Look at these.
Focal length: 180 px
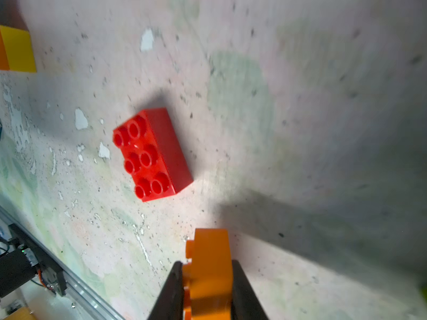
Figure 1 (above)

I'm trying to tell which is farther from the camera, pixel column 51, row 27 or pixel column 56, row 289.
Probably pixel column 56, row 289.
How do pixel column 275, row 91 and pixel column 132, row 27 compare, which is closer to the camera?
The closer one is pixel column 275, row 91.
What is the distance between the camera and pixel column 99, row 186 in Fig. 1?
The depth is 17.2 cm.
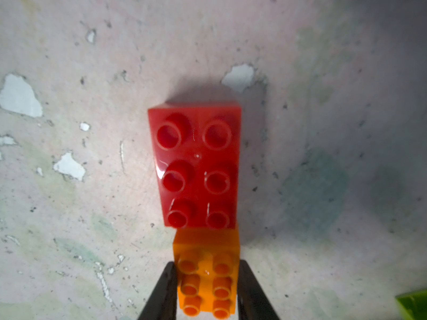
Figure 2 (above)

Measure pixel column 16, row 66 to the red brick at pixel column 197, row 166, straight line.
approx 9.2 cm
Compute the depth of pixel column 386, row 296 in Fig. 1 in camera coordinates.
Somewhere near 8.7 cm.
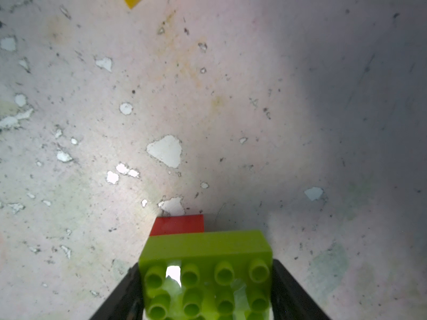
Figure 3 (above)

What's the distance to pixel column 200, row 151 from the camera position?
11.2 cm from the camera.
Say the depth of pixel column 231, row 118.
I'd say 10.9 cm.
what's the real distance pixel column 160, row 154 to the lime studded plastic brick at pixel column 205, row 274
About 6.6 cm, straight-line.
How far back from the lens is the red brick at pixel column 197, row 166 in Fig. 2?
6.7 cm.
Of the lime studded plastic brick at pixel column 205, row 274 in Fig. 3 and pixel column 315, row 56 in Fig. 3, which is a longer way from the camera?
Pixel column 315, row 56 in Fig. 3 is more distant.
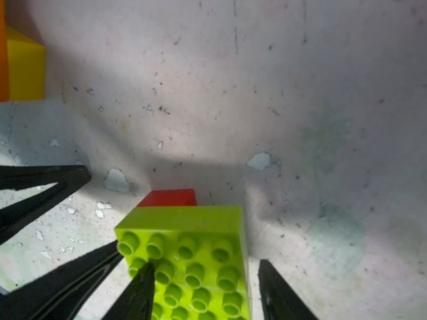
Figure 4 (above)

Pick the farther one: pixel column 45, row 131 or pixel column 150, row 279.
Pixel column 45, row 131, by depth.
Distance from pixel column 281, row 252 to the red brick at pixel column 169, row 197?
Roughly 7.9 cm in a straight line.
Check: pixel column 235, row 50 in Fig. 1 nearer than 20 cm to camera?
yes
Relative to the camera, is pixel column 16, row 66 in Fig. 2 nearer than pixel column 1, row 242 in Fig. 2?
yes
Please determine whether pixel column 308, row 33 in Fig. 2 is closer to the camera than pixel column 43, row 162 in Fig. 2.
yes
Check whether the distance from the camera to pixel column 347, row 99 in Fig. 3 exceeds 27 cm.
no
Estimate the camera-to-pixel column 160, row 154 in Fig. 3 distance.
Roughly 10.9 cm.
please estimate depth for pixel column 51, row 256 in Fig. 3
It's about 11.6 cm away.
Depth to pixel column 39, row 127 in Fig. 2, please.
About 8.5 cm.
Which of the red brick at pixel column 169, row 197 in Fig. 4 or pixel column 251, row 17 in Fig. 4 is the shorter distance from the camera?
Should be pixel column 251, row 17 in Fig. 4.
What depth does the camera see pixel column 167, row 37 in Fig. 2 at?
About 7.1 cm.
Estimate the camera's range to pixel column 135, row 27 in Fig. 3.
I'd say 9.4 cm.
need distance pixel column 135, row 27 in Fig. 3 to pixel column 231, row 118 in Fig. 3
The distance is about 6.8 cm.
